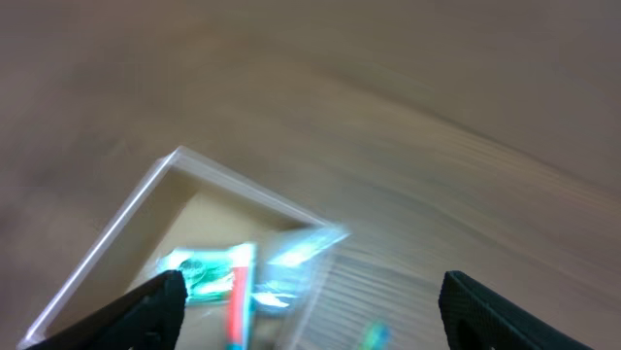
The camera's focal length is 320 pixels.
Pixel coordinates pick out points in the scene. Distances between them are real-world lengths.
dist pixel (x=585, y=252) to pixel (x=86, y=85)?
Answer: 762 millimetres
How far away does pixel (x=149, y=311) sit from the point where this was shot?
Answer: 76 millimetres
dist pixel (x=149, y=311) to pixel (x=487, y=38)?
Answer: 727 millimetres
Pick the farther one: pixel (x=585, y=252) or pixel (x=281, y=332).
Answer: Pixel (x=585, y=252)
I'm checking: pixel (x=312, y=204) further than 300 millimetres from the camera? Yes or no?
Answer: Yes
